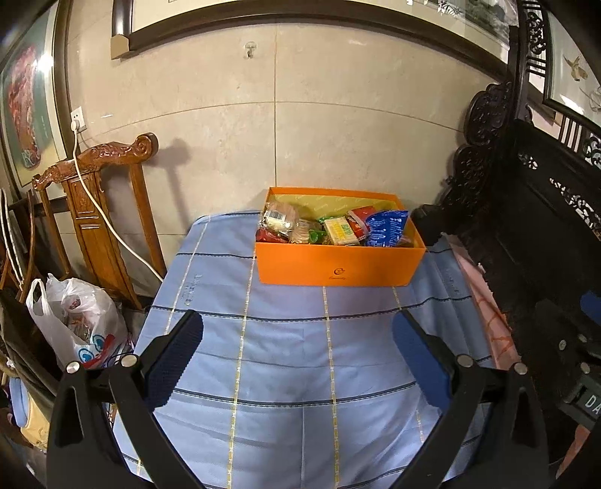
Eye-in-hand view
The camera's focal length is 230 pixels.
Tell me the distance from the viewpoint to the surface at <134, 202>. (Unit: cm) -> About 62.5 cm.
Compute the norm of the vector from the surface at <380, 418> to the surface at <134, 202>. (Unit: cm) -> About 86.4 cm.
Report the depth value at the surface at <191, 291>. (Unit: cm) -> About 45.2 cm.
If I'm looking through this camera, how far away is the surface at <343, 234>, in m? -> About 0.432 m.
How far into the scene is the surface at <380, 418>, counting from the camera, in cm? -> About 26.5 cm.
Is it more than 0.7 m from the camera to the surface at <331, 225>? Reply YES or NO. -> NO.
